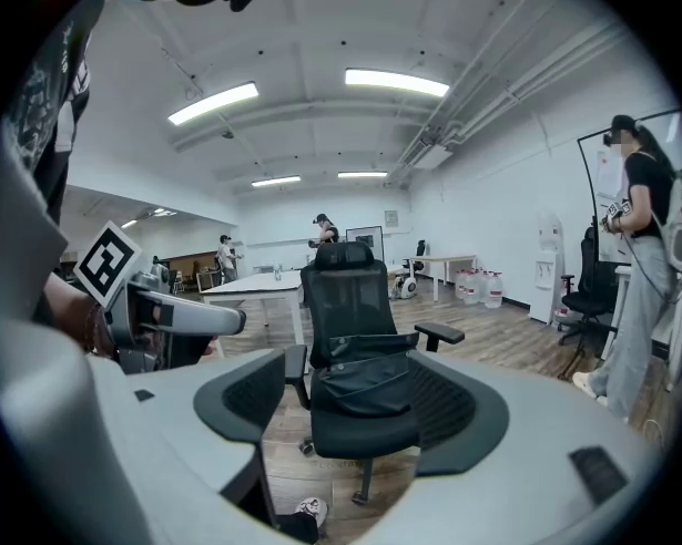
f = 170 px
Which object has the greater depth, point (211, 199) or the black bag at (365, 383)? Point (211, 199)
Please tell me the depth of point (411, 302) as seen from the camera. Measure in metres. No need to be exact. 2.84 m
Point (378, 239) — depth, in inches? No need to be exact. 74 in
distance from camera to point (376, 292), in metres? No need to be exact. 0.97 m
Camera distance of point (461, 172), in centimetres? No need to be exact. 270 cm
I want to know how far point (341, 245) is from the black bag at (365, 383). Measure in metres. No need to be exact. 0.78 m
